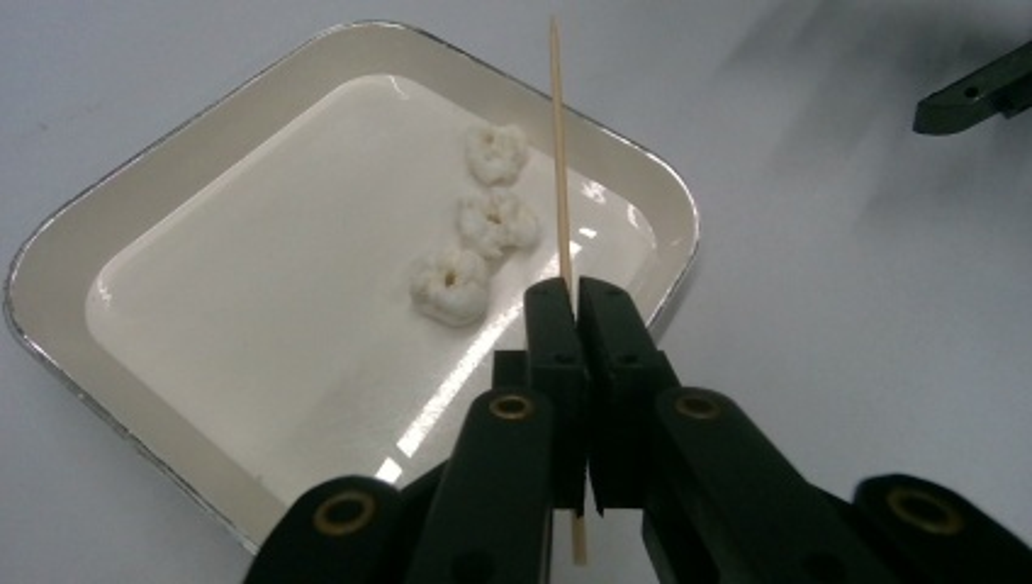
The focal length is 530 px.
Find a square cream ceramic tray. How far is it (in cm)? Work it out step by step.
Position in the image: (210, 300)
Edge pixels: (116, 425), (549, 131)
Size in the image = sqrt((549 - 116)**2 + (425 - 131)**2) = 523 px
Actual size ~ 14.9 cm
Depth = focal length * actual size / size in the image = 530 * 14.9 / 523 = 15.1 cm
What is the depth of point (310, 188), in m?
0.174
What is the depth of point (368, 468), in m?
0.134
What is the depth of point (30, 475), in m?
0.130
